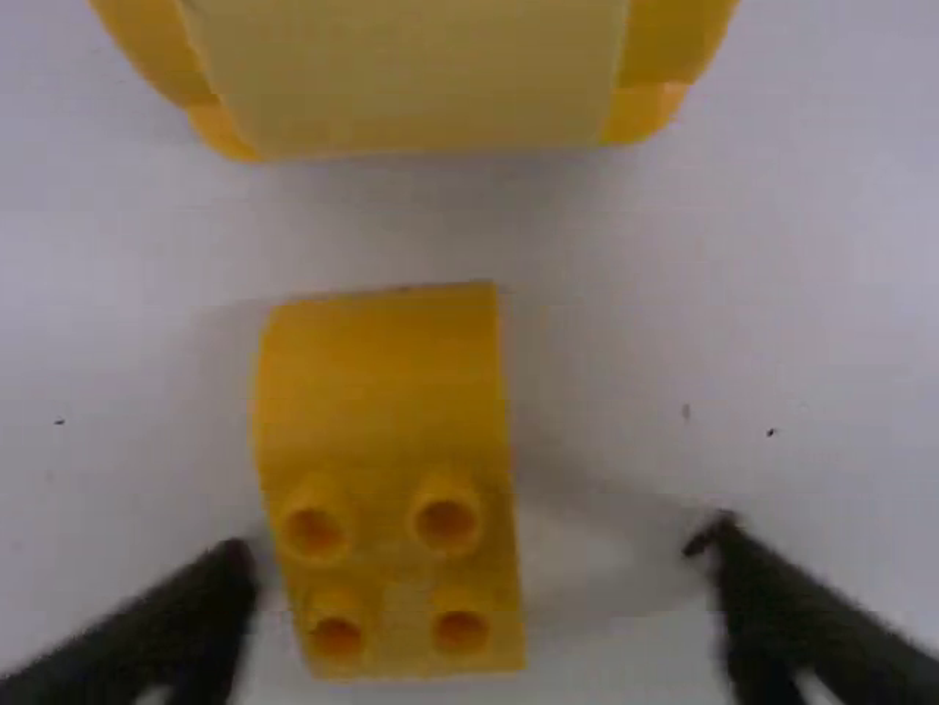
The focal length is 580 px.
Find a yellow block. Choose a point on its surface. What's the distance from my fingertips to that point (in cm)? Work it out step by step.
Where the fingertips would meet: pixel (485, 566), depth ~ 9.5 cm
Yellow block: pixel (389, 476), depth ~ 6.8 cm
Ahead = object depth - fingertip depth = 6.8 - 9.5 = -2.7 cm
Right of the fingertips ~ -1.1 cm
Down from the fingertips ~ -2.0 cm
Distance = sqrt(ahead**2 + right**2 + down**2) = sqrt((-2.7)**2 + (-1.1)**2 + (-2.0)**2) = 3.5 cm
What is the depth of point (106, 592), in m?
0.105
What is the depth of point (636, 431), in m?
0.091
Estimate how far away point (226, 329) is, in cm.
8.7
